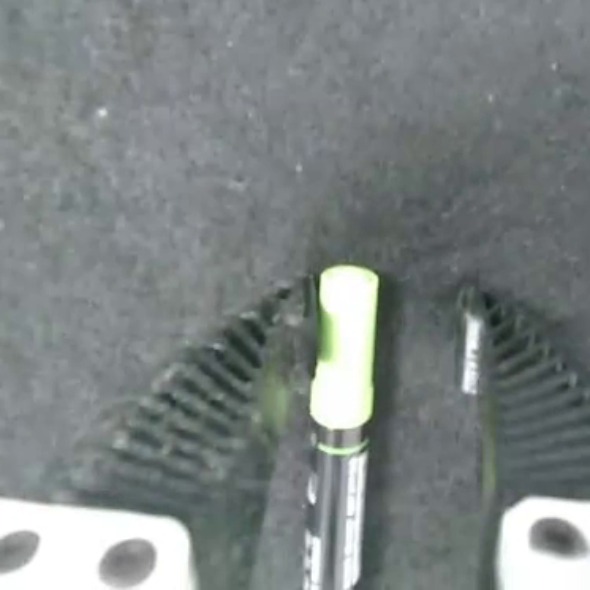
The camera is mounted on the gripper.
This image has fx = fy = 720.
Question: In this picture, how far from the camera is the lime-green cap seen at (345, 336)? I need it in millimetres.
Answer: 117 millimetres from the camera.

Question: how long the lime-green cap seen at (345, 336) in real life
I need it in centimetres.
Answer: Estimated 2.7 centimetres.

